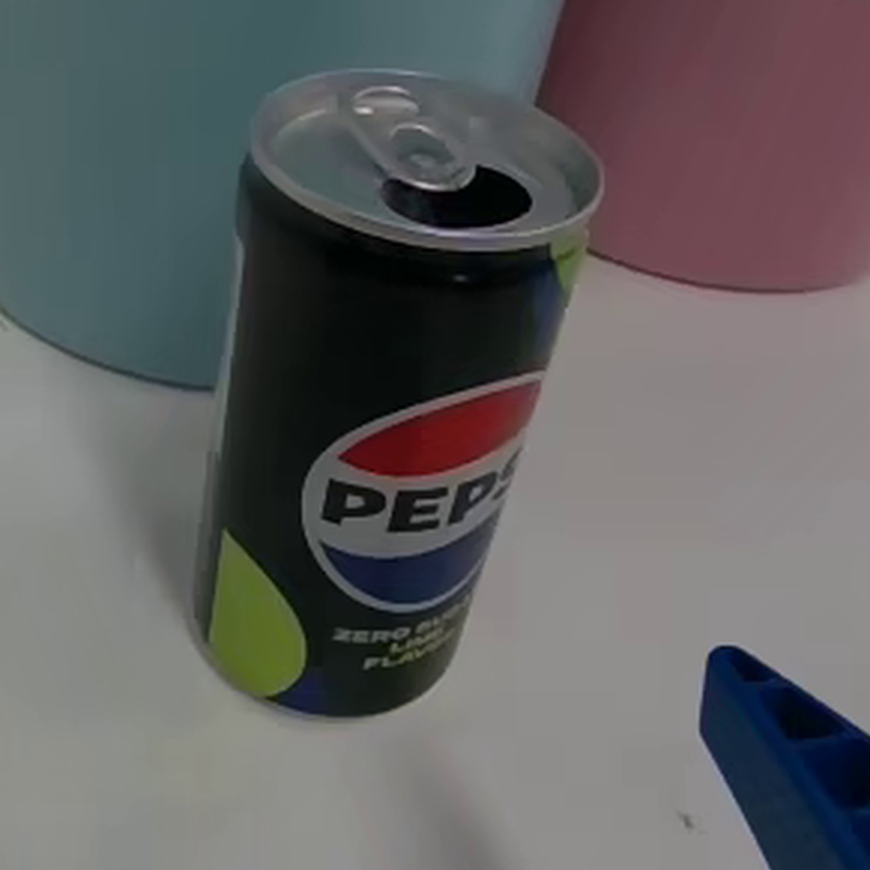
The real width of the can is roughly 4.8 centimeters.
